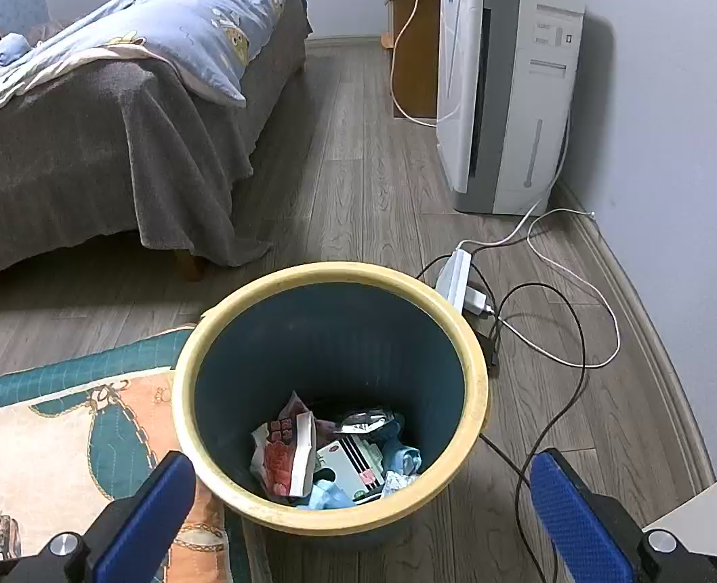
distance from camera to pixel (218,82) (inches) = 26
the bin at (330,386) z-depth (inches) = 20
pixel (506,306) z-depth (inches) = 29
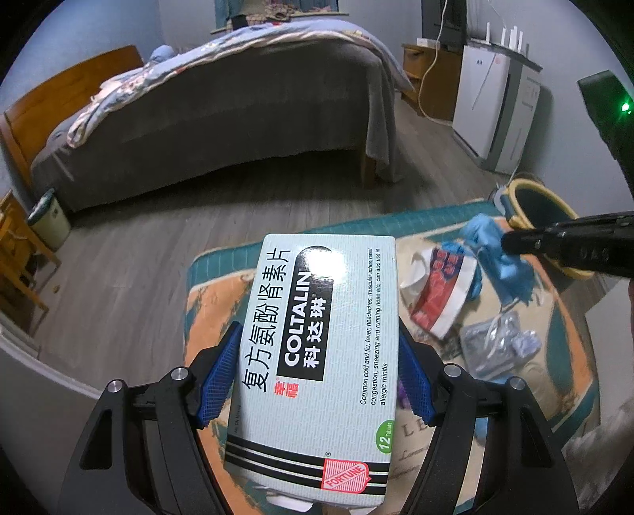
distance from camera to the pale medicine box at (317,357) (inches) = 4
the rug at (214,285) z-depth (inches) = 11
pixel (351,142) z-depth (inches) = 26
